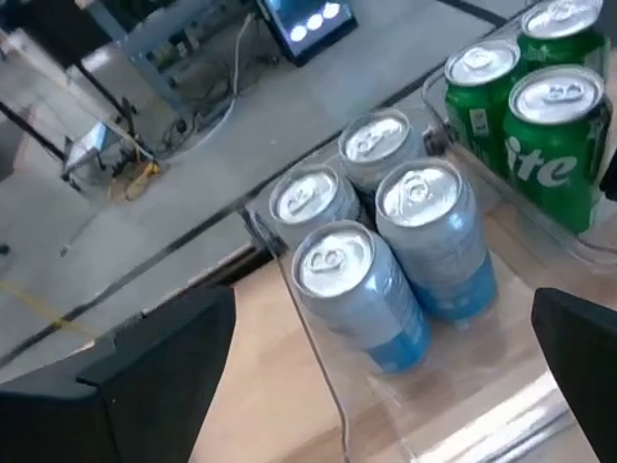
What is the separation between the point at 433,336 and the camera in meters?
0.33

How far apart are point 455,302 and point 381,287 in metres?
0.08

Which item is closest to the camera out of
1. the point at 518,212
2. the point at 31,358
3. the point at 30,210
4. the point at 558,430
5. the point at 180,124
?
the point at 558,430

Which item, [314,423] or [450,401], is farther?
[314,423]

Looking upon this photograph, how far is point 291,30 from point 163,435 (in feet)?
8.84

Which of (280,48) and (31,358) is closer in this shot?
(31,358)

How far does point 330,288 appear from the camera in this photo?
24.5 centimetres

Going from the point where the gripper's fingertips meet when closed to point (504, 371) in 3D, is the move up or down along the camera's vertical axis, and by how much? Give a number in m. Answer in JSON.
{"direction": "down", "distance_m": 0.081}

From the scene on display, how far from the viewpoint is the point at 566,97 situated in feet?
0.81

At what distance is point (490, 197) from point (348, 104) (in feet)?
6.10

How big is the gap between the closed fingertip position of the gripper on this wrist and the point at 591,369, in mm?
48

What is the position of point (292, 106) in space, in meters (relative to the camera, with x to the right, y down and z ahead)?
(-0.084, -0.708, 2.373)

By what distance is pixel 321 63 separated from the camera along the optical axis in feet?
8.23

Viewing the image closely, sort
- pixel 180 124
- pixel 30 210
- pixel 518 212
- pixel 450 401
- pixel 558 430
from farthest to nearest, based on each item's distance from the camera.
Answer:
1. pixel 30 210
2. pixel 180 124
3. pixel 518 212
4. pixel 450 401
5. pixel 558 430

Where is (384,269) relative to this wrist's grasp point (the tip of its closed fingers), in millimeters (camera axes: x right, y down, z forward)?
(27, 3, 141)

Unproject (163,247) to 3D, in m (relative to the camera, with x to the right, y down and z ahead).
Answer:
(-0.718, 0.081, 2.157)

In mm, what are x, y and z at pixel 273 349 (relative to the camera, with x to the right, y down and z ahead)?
(-32, 110, 392)

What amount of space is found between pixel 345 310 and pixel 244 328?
0.20 m

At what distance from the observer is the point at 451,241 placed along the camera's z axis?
0.25m

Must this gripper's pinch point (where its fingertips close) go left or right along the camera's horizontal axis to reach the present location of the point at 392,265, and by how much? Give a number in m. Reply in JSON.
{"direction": "right", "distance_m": 0.033}

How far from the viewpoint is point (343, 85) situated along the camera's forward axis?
2261mm

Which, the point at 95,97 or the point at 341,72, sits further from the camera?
the point at 95,97

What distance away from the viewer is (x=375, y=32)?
96.04 inches

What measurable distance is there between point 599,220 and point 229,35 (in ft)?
10.04

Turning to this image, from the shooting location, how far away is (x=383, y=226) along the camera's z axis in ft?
0.85

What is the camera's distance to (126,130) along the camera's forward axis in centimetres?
298.0

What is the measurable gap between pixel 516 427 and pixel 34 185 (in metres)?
3.91
